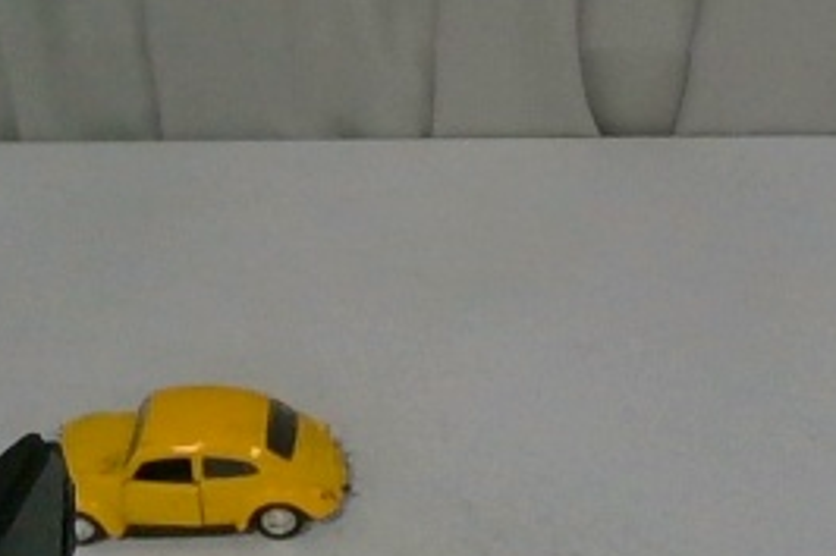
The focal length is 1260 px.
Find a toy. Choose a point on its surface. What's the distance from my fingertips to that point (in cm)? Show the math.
Where the fingertips would meet: at (517, 443), depth ~ 10.0 cm
Toy: at (212, 460), depth ~ 39.5 cm
Ahead = object depth - fingertip depth = 39.5 - 10.0 = 29.5 cm
Right of the fingertips ~ -7.3 cm
Down from the fingertips ~ 7.2 cm
Total distance = sqrt(ahead**2 + right**2 + down**2) = sqrt(29.5**2 + (-7.3)**2 + 7.2**2) = 31.2 cm
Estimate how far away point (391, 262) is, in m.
0.596
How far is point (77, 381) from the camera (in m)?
0.511
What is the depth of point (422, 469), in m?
0.463
